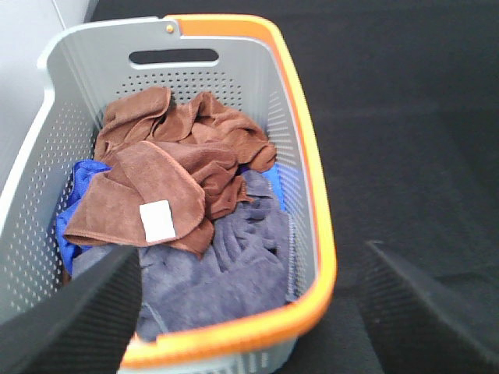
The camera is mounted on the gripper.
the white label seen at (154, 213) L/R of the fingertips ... left
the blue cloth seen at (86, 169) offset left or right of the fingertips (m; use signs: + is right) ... -0.187
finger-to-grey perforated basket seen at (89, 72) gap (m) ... 0.449
